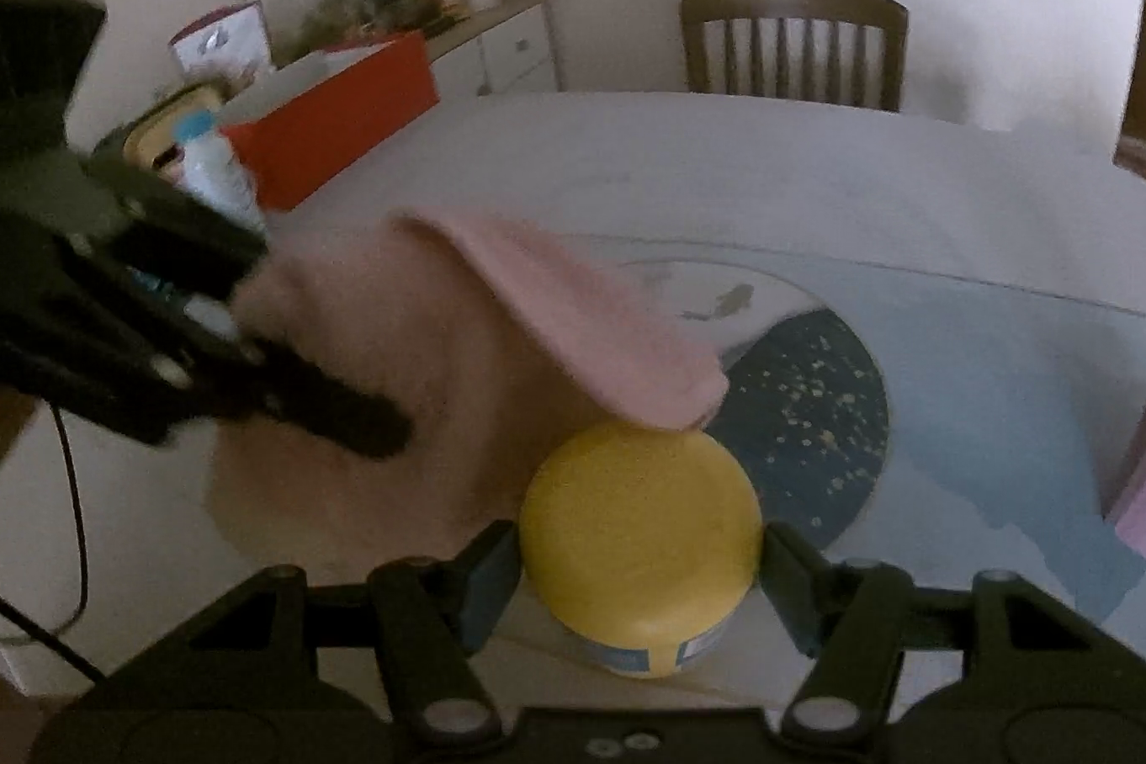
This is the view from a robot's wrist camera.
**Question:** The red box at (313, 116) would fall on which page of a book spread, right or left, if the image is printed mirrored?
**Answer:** right

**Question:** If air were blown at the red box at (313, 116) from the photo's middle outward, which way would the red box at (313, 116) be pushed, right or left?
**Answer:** left

